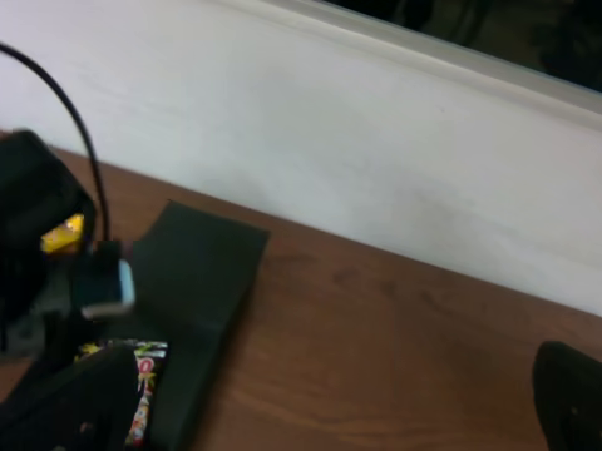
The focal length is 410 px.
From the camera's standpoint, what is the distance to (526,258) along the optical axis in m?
0.735

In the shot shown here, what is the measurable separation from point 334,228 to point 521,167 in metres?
0.352

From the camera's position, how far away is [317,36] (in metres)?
0.562

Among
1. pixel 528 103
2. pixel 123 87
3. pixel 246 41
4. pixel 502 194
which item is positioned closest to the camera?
pixel 528 103

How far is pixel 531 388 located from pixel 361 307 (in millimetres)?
317

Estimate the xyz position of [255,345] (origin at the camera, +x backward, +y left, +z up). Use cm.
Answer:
(-64.3, 7.0, -18.7)

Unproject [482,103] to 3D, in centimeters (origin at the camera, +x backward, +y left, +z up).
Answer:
(-56.3, -26.0, 17.5)

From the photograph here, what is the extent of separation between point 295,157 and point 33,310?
0.463 m

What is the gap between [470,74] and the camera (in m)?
0.534

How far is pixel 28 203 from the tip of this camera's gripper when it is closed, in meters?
0.269

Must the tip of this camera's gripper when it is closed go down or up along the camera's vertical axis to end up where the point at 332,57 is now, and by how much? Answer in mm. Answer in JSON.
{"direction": "up", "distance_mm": 275}

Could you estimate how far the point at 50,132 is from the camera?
0.819 meters

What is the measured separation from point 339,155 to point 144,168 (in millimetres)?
396

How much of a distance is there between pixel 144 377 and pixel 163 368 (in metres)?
0.024

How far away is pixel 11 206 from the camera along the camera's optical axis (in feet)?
0.903

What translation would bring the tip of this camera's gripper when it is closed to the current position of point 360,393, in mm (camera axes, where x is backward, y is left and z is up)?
(-524, -85, -224)

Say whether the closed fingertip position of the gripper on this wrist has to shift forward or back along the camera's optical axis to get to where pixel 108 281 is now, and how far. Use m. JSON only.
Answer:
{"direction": "forward", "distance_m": 0.271}

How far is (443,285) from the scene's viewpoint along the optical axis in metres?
0.770

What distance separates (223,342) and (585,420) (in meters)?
0.569

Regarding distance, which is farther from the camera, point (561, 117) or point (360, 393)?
point (360, 393)

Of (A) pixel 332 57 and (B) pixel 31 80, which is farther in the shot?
(B) pixel 31 80

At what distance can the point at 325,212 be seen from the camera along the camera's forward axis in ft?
2.567

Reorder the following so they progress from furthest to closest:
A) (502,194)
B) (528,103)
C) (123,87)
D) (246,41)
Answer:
1. (123,87)
2. (502,194)
3. (246,41)
4. (528,103)

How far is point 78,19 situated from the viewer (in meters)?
0.644

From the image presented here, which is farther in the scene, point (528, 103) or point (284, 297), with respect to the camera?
point (284, 297)

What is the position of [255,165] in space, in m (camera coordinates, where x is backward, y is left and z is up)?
(-0.749, 0.082, 0.108)

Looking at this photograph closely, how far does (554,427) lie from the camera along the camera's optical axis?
83mm
